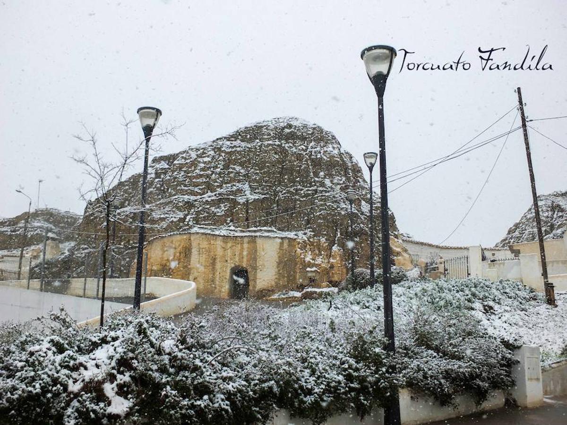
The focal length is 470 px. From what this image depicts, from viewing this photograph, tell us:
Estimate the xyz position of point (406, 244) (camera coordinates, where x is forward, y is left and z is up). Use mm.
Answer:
(46969, -12288, -3231)

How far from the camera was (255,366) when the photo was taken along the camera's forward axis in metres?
6.16

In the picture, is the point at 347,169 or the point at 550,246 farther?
the point at 347,169

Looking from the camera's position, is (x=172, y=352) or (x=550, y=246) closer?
(x=172, y=352)

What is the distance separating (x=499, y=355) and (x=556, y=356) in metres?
3.94

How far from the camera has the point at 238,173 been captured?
160 feet

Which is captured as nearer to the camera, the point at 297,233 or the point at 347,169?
the point at 297,233

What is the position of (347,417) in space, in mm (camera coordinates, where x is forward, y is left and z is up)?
(6738, -917, -2940)

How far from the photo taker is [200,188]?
47.8m

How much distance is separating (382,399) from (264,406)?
1.98 metres

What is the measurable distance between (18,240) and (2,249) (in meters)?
2.79

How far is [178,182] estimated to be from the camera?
49.2m

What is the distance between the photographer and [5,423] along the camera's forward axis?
4539 millimetres

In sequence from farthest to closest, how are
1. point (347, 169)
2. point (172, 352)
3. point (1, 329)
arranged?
point (347, 169), point (1, 329), point (172, 352)

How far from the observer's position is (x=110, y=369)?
202 inches

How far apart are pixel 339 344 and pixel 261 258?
27.3 m

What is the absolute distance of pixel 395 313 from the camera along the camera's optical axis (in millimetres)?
12602

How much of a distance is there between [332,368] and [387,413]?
3.35 feet

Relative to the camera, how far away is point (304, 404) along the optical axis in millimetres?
6004

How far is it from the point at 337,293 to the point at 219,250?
14038mm

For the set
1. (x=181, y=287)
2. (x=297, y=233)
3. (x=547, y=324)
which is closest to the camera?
(x=547, y=324)

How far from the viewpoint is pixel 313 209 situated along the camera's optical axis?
143 ft

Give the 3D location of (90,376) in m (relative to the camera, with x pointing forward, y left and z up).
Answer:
(4.99, 2.05, -1.74)
